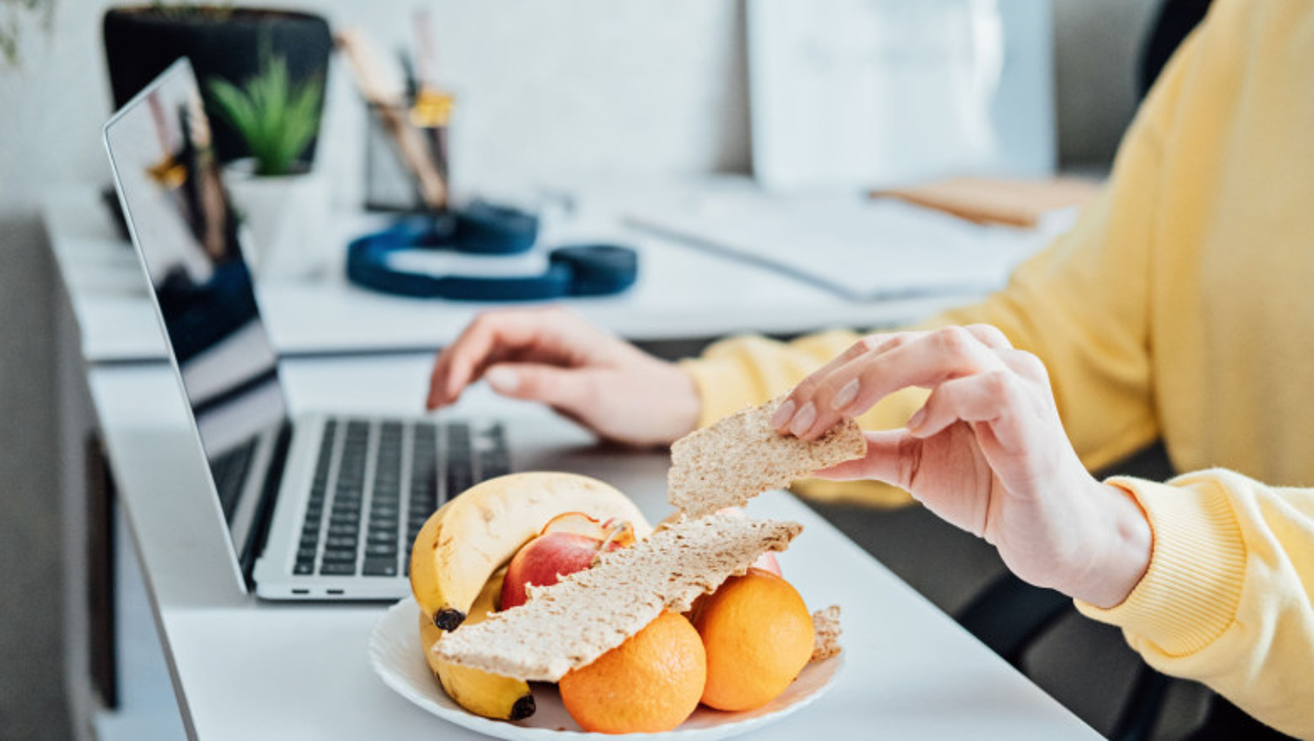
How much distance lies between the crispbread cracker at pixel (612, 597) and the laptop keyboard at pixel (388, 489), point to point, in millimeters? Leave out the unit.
283
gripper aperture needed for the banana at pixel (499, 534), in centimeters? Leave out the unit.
3.7
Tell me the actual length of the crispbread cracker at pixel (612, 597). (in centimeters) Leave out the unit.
15.8
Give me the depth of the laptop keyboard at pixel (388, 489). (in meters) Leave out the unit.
1.098
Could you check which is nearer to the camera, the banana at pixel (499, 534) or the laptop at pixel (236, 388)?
banana
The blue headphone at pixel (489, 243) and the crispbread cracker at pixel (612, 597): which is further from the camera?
blue headphone
